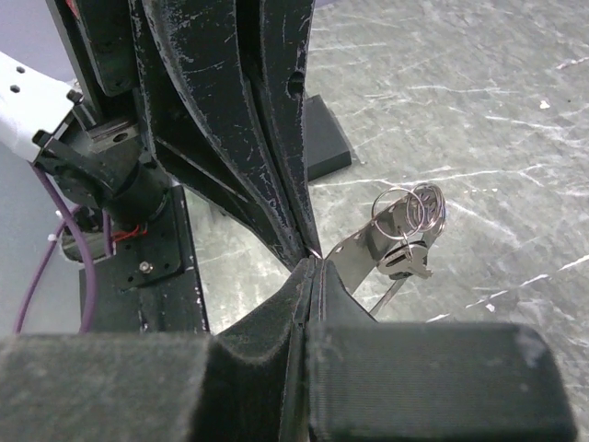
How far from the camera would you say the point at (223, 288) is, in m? 0.417 m
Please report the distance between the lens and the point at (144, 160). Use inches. 19.6 in
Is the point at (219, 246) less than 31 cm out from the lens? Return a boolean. False
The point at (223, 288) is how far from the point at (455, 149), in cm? 29.5 cm
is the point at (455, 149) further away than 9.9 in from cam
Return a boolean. True
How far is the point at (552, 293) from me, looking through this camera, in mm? 338 mm
